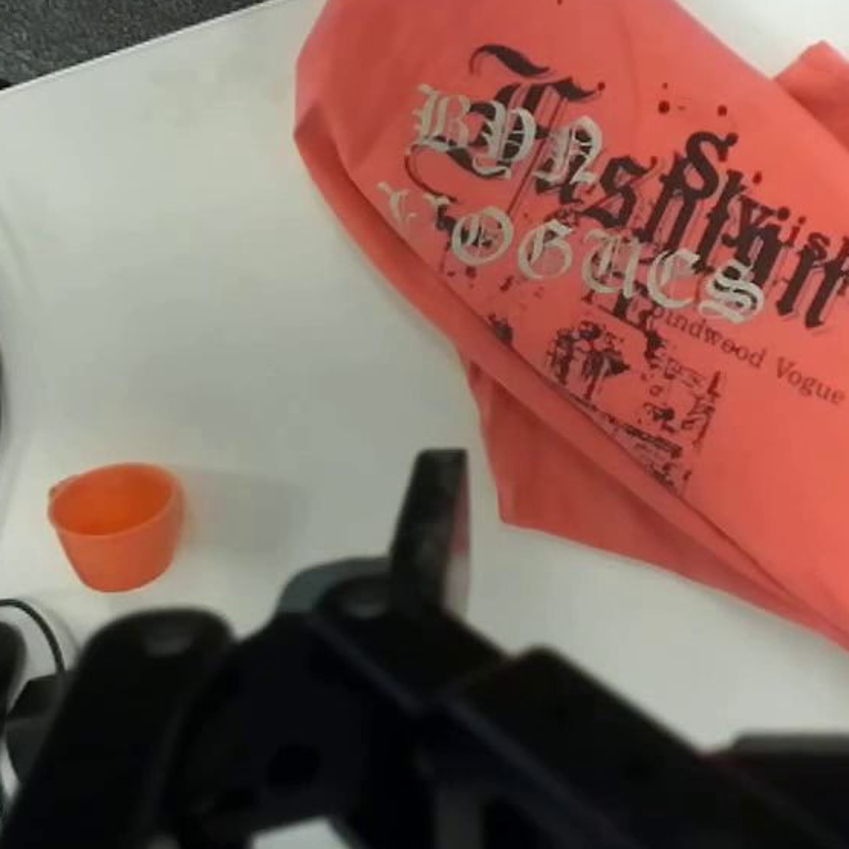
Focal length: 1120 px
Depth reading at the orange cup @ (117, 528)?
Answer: 0.540 meters or so.
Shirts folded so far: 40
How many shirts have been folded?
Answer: 40 shirts
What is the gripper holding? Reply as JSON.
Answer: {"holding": null}
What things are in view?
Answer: A coral-red printed garment, a small orange cup, a white table, a black cable and the black gripper are in view.
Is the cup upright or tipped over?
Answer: The cup is standing upright.
